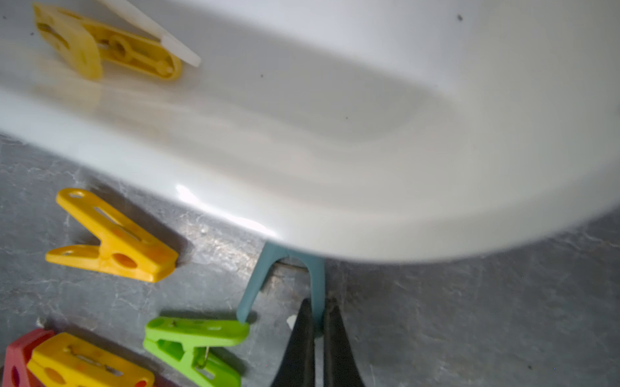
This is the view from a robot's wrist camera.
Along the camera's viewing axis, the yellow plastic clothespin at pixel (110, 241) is 9.5 cm out.
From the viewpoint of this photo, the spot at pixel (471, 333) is 9.3 cm away.
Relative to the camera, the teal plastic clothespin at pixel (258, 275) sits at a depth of 9.8 cm.
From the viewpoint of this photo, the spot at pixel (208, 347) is 10.8 cm away.
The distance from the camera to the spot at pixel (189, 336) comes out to 9.9 cm.
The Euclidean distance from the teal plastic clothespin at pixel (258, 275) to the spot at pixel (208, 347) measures 4.4 cm.
